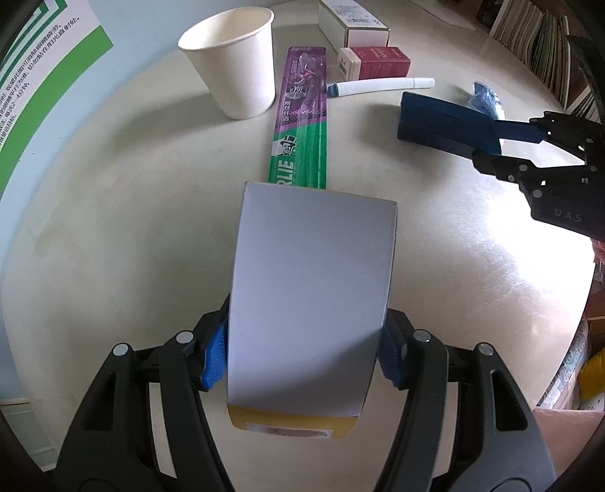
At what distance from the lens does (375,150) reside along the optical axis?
161 millimetres

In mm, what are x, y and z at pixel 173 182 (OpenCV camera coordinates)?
(-102, -44, 161)

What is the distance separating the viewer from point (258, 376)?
8.5 cm

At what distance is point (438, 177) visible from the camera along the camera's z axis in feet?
0.51

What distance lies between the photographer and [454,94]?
0.18 meters

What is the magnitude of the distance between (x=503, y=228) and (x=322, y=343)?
0.18 meters

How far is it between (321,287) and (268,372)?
43mm

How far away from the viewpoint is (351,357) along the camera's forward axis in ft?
0.28

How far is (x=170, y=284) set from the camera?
0.464 ft

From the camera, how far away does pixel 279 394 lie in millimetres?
84

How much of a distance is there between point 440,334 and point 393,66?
0.754 feet

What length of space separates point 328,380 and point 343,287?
0.04 meters

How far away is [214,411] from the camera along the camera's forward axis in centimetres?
11.8

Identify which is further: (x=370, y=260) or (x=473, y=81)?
(x=473, y=81)

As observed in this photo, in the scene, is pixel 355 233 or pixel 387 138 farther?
pixel 387 138

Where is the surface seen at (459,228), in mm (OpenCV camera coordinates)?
(115, -7, 144)

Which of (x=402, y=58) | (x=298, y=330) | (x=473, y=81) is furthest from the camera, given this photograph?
(x=473, y=81)

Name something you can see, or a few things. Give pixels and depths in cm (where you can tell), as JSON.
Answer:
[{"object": "green poster", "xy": [38, 95]}, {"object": "round cream table", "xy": [132, 227], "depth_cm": 15.4}]
